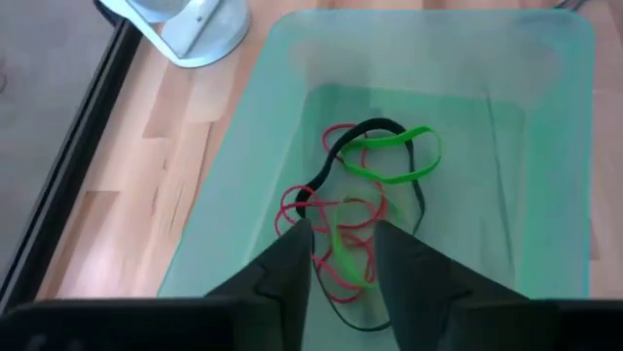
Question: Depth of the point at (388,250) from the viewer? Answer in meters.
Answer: 0.088 meters

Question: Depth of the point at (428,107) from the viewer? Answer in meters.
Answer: 0.238 meters

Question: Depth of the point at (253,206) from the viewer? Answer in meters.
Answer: 0.242 meters

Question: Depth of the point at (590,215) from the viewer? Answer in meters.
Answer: 0.184 meters

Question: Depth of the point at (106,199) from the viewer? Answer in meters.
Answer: 0.284 meters

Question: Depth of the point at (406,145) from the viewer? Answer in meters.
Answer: 0.226 meters

